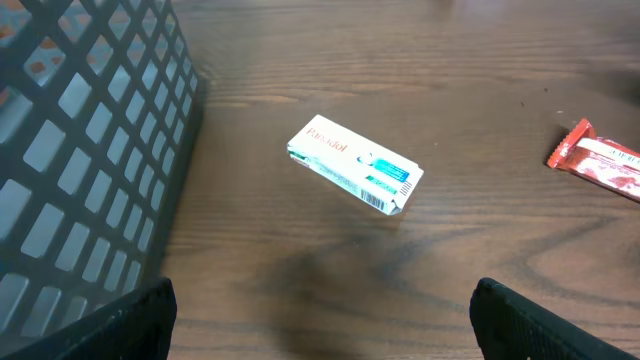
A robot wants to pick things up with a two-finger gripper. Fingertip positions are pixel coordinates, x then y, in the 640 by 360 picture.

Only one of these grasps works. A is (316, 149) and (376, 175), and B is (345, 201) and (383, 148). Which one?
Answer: B

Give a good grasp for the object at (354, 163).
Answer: [[350, 210], [397, 151]]

